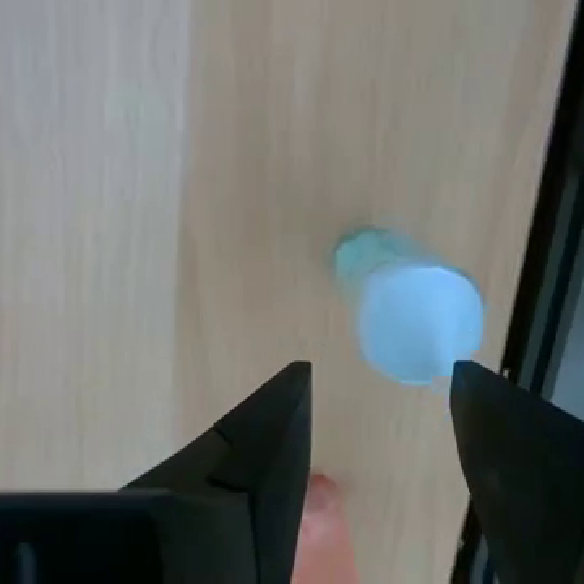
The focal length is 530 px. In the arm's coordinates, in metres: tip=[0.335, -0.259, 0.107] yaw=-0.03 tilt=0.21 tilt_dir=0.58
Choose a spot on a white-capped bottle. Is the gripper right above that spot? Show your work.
White-capped bottle: pixel (419, 318)
Going straight down, the gripper lands at: (328, 309)
Offset right in the picture ≈ 0.010 m
Offset up in the picture ≈ 0.014 m
Picture right, in the arm's axes = (cos(yaw), sin(yaw)) = (cos(-0.03), sin(-0.03)) = (1.000, -0.030)
Picture up, in the arm's axes = (-sin(yaw), cos(yaw)) = (0.030, 1.000)
Move = offset right × picture right + offset up × picture up = 0.010 × (1.000, -0.030) + 0.014 × (0.030, 1.000) = (0.010, 0.014) m
Target = tip + move = (0.335, -0.259) + (0.010, 0.014) = (0.345, -0.245) m
Distance to move = √(0.010² + 0.014²) = 0.017 m
Lined up (within 0.02 m)? 0.017 < 0.02, so yes
